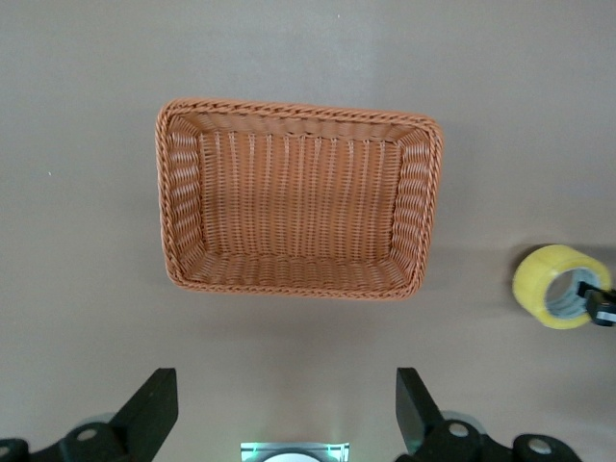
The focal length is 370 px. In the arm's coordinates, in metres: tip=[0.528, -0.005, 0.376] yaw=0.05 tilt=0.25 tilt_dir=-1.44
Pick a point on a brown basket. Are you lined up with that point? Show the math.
Brown basket: at (298, 196)
Spot straight below the gripper: (297, 191)
Gap right in the picture ≈ 0.003 m
Gap up in the picture ≈ -0.008 m
Picture right, in the arm's axes = (cos(yaw), sin(yaw)) = (cos(0.05), sin(0.05)) = (0.999, 0.050)
Picture up, in the arm's axes = (-sin(yaw), cos(yaw)) = (-0.050, 0.999)
Move = gap right × picture right + gap up × picture up = 0.003 × (0.999, 0.050) + (-0.008) × (-0.050, 0.999) = (0.003, -0.008) m
Target = tip + move = (0.528, -0.005) + (0.003, -0.008) = (0.531, -0.013) m
Length of the move = √(0.003² + (-0.008)²) = 0.009 m
Lined up (within 0.02 m)? 0.009 < 0.02, so yes
